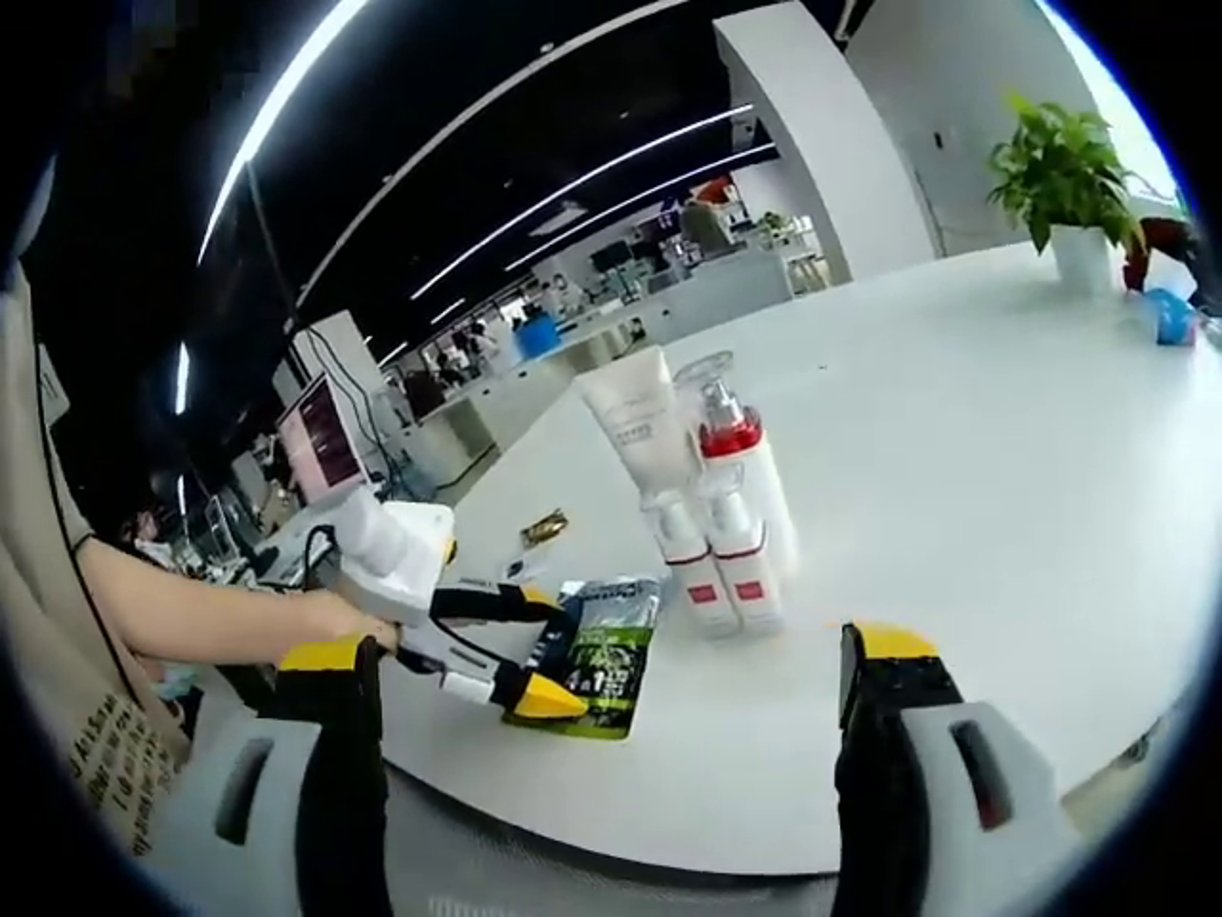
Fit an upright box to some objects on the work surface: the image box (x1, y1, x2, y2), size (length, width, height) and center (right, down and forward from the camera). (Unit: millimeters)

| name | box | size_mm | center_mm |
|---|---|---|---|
| small white bottle | [703, 468, 783, 632] | [30, 17, 119] | [81, 67, 215] |
| small white bottle | [642, 489, 741, 638] | [28, 17, 118] | [55, 74, 233] |

